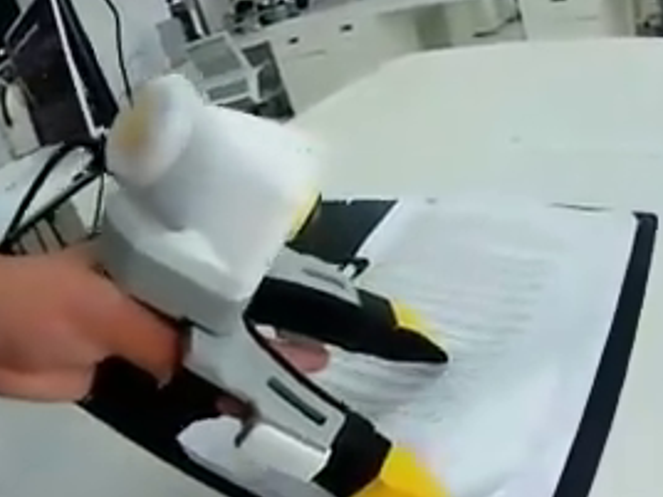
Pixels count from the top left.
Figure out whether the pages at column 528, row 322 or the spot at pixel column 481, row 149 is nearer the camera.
pages at column 528, row 322
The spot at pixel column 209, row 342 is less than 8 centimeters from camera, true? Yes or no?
no
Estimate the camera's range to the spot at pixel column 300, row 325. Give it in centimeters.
26.2
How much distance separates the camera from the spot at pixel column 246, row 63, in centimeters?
318.5
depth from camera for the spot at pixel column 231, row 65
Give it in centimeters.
323.0
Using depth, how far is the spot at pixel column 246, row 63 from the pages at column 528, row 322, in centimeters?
321.4
